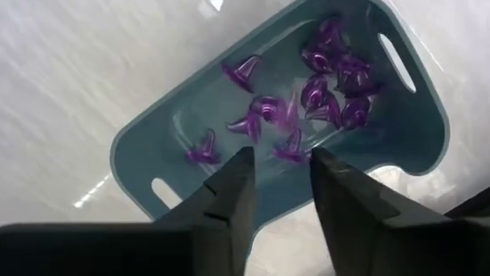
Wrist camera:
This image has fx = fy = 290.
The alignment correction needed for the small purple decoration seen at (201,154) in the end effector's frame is 53 mm left and 43 mm down.
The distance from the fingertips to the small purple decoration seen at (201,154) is 110 mm.
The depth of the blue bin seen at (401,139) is 157 mm.
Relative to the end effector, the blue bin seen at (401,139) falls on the right.
